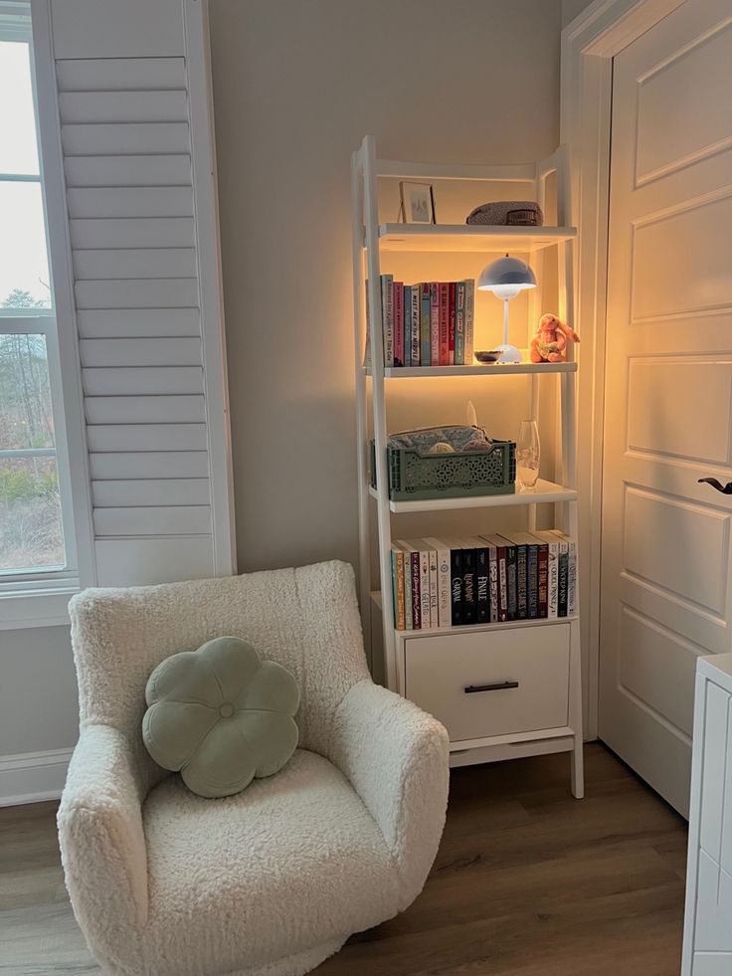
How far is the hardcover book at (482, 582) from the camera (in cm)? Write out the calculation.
Edge pixels: (482, 543), (484, 623)
Physical size ~ 21.7 cm
Size in the image = sqrt((484 - 482)**2 + (623 - 543)**2) = 80 px
Focal length ~ 730 px
Depth = focal length * physical size / size in the image = 730 * 21.7 / 80 = 198.0 cm
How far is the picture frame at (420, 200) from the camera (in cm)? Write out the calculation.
Edge pixels: (416, 182), (416, 224)
Physical size ~ 11.6 cm
Size in the image = 224 - 182 = 42 px
Depth = focal length * physical size / size in the image = 730 * 11.6 / 42 = 201.6 cm
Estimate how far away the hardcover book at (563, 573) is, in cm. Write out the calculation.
Edge pixels: (563, 539), (562, 617)
Physical size ~ 21.8 cm
Size in the image = sqrt((563 - 562)**2 + (617 - 539)**2) = 78 px
Depth = focal length * physical size / size in the image = 730 * 21.8 / 78 = 204.0 cm
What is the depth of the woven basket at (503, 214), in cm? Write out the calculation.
Edge pixels: (467, 216), (542, 215)
Physical size ~ 20.2 cm
Size in the image = sqrt((542 - 467)**2 + (216 - 215)**2) = 75 px
Depth = focal length * physical size / size in the image = 730 * 20.2 / 75 = 196.6 cm
